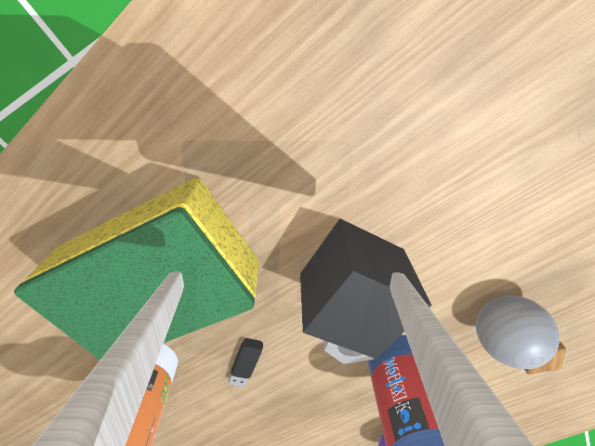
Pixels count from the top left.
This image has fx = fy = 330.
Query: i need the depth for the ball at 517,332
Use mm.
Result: 174 millimeters
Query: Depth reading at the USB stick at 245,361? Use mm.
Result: 220 millimeters
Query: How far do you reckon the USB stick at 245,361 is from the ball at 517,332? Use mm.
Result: 160 millimeters
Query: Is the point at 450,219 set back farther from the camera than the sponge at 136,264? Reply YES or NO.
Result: YES
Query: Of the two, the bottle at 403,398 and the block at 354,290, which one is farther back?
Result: the bottle
